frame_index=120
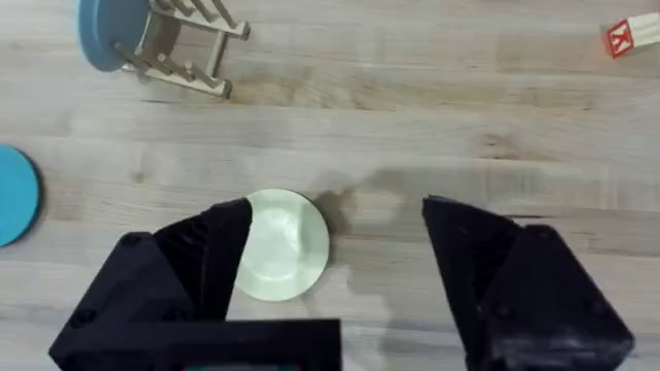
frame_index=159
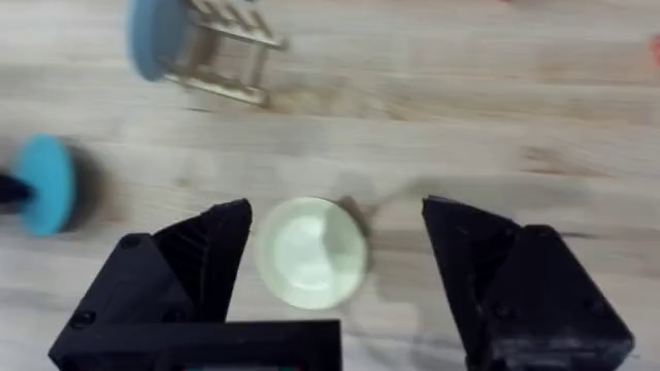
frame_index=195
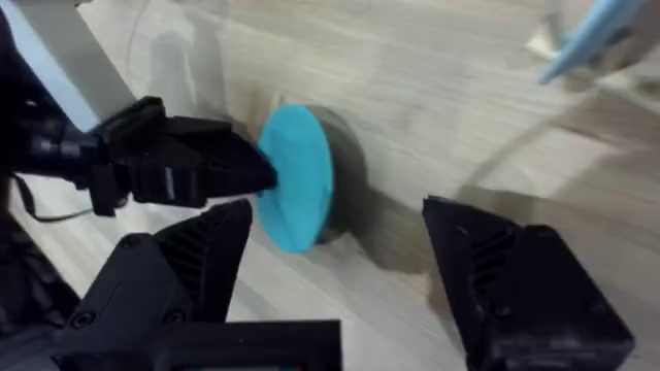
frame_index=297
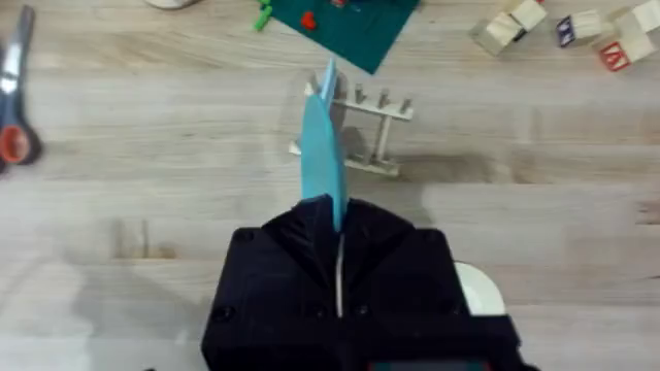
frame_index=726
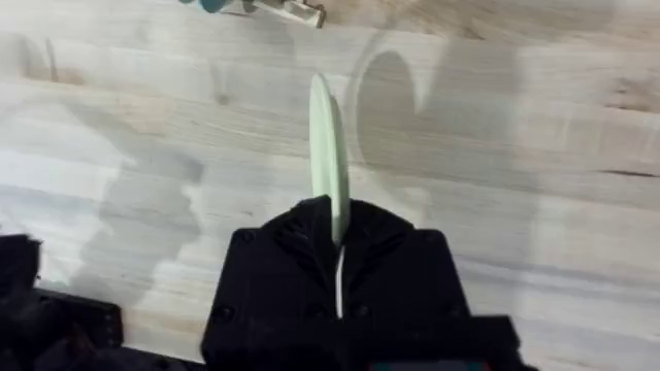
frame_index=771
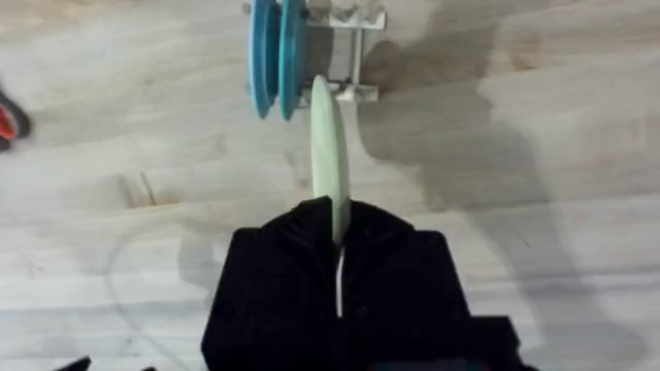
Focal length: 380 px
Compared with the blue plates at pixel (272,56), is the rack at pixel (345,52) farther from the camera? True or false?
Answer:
True
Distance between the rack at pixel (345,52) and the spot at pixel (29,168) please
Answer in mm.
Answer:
440 millimeters
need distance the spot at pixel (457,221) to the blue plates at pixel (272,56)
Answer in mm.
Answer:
258 millimeters
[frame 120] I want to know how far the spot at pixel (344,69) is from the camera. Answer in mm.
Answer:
404 millimeters
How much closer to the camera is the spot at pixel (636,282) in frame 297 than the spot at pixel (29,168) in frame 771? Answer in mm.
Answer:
68 millimeters
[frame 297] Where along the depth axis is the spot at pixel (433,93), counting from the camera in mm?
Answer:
445 millimeters
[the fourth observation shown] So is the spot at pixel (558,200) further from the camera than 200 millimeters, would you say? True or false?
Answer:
True
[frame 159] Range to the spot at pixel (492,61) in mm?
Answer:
391 millimeters
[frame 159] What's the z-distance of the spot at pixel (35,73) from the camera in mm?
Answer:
466 millimeters
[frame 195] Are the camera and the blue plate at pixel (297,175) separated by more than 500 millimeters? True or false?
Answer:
False
